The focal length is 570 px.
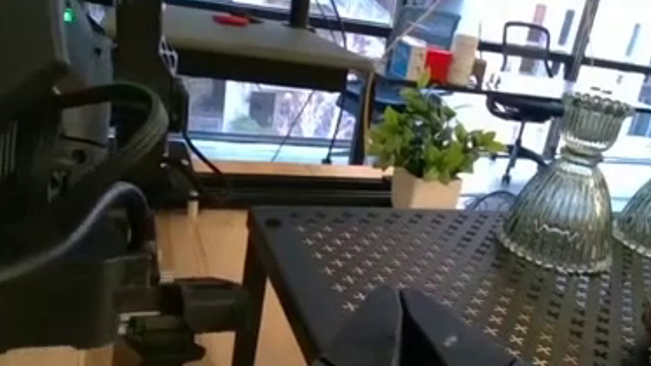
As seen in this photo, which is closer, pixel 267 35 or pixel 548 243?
pixel 548 243

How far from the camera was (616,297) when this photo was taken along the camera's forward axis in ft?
0.935

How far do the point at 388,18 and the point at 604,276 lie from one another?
134.66 inches

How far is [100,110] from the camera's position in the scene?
246 mm

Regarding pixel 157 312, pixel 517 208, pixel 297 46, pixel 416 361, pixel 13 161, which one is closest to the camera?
pixel 416 361

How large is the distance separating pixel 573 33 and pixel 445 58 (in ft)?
6.248

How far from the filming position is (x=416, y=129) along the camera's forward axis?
2.227 feet

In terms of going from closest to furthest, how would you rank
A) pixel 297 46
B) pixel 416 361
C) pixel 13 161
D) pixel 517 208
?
pixel 416 361 → pixel 13 161 → pixel 517 208 → pixel 297 46

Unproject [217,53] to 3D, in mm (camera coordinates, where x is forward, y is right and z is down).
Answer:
(1047, -193, -233)

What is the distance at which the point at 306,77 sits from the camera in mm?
1083

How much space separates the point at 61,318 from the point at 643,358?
229 mm

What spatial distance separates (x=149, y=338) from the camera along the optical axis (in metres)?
0.244

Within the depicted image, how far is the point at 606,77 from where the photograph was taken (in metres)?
4.175

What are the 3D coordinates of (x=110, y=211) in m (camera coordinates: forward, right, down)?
(0.201, -0.074, 0.010)

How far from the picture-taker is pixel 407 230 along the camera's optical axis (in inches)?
12.98

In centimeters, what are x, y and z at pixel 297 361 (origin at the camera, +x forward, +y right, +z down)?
(42.1, -2.0, 13.4)

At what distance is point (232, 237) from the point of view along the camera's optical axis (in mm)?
610

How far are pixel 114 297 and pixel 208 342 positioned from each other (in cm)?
25.2

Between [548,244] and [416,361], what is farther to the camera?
[548,244]

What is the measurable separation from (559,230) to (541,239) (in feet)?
0.035

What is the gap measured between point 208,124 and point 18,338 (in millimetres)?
3215

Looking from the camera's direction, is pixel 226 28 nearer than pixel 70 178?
No

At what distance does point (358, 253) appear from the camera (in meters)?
0.292
